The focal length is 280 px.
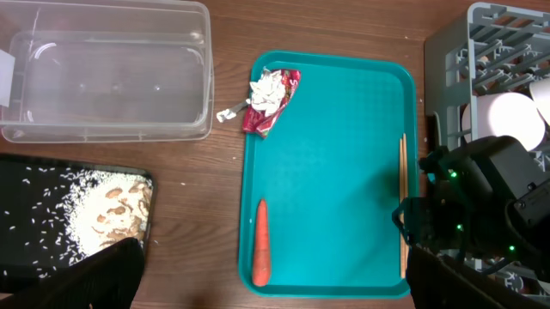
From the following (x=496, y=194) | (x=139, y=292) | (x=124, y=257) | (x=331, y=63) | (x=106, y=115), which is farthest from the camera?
(x=331, y=63)

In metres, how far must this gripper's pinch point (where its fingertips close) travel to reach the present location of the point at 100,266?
0.051

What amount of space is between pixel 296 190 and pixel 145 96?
0.297 meters

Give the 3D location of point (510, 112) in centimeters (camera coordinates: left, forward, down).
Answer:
(-36.9, 43.4, -6.8)

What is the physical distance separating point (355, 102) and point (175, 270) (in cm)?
41.7

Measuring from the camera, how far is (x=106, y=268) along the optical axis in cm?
7.6

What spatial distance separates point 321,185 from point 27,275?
46.9cm

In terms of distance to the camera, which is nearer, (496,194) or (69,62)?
(496,194)

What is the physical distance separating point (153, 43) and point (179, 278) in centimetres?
39.2

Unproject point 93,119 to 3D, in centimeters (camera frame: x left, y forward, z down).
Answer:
(29.8, 45.1, -5.8)

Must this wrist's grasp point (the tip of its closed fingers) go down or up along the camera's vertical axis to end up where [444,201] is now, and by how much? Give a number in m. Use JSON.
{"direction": "down", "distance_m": 0.024}

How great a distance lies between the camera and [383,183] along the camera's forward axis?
1.613 ft

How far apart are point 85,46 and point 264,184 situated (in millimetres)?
379

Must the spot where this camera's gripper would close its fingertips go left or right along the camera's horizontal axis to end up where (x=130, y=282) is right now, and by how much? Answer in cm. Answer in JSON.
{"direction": "left", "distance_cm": 4.6}

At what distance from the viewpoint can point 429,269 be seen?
0.083m

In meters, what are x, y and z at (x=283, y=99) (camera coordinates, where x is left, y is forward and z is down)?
(-0.012, 0.467, -0.094)

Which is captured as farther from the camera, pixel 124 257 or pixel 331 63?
pixel 331 63

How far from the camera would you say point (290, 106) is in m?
0.494

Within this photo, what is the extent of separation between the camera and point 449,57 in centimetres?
47.7

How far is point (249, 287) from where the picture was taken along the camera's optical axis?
429 millimetres

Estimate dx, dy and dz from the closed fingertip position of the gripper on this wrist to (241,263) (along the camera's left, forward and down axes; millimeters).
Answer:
(54, 338, 134)

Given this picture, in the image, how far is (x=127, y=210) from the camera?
0.429 m

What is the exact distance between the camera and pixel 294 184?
474 millimetres

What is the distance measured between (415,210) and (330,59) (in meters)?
0.296

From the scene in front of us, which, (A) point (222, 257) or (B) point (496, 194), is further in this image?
(A) point (222, 257)

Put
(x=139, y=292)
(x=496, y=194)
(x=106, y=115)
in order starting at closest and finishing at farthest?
(x=496, y=194) < (x=139, y=292) < (x=106, y=115)

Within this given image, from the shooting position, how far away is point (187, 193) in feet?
1.493
